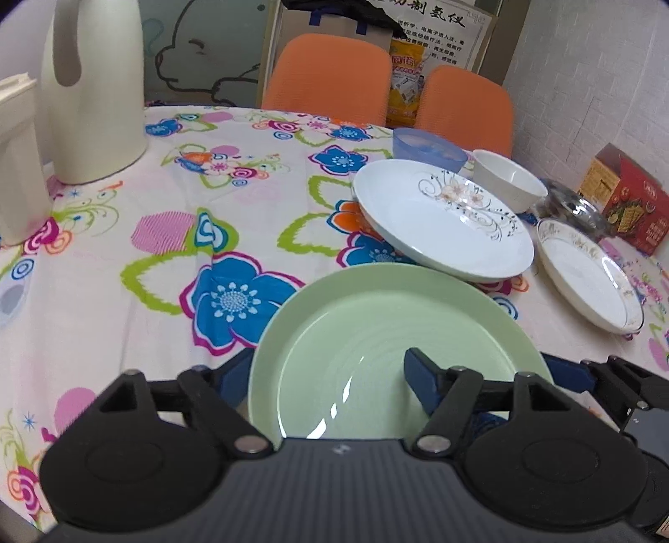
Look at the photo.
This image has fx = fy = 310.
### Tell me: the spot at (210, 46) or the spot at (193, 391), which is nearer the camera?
spot at (193, 391)

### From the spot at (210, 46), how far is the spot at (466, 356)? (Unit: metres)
1.587

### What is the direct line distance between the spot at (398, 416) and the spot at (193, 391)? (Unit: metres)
0.102

